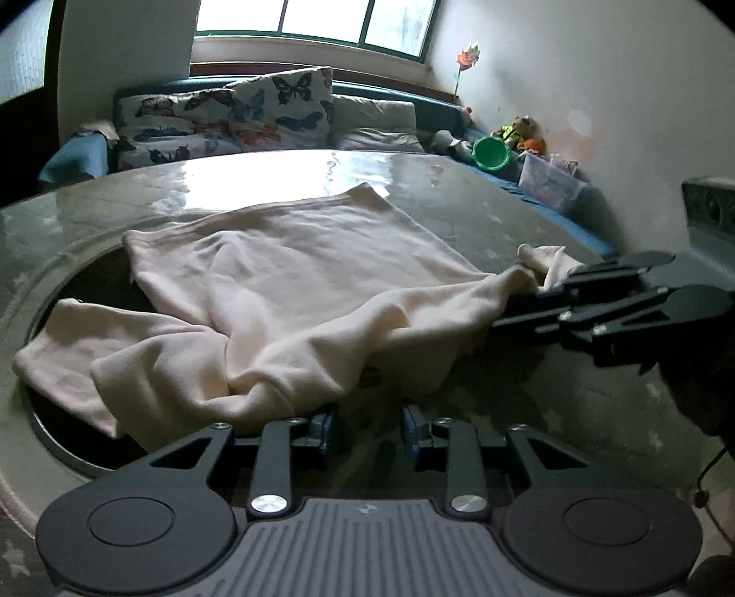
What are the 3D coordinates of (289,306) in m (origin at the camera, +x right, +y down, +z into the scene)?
(-0.057, -0.013, 0.241)

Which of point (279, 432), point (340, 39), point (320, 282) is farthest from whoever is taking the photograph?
point (340, 39)

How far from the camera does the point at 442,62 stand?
233.5cm

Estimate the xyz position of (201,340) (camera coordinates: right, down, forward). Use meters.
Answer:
(-0.082, 0.007, 0.152)

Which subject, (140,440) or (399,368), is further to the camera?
(399,368)

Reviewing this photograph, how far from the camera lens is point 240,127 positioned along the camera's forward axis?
1410mm

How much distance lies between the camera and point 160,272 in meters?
0.237

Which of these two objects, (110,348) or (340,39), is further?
(340,39)

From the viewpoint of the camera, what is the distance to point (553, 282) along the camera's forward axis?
0.295 m

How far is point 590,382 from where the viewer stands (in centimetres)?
25.0

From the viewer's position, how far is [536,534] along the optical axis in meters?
0.046

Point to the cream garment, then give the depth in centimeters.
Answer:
(294, 285), 25.8 centimeters

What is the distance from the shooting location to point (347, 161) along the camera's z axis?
0.520 metres

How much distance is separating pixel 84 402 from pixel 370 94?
2.267m

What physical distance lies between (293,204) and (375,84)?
92.83 inches

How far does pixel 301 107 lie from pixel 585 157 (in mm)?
1725

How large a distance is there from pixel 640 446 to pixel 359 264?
295 millimetres

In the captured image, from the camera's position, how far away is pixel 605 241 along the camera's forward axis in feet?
5.486

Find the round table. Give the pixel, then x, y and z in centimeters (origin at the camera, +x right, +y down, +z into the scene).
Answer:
[483,193], at (20.3, -23.4, 55.3)
